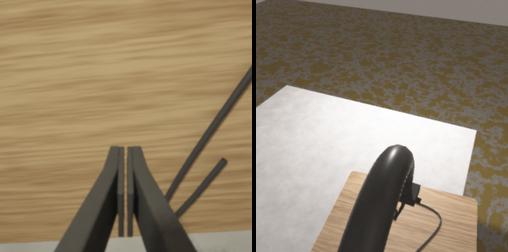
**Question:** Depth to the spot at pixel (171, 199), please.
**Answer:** About 0.283m from the camera.

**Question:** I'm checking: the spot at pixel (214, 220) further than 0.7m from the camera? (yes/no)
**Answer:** no

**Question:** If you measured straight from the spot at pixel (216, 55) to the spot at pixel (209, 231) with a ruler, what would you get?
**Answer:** Around 0.207m.

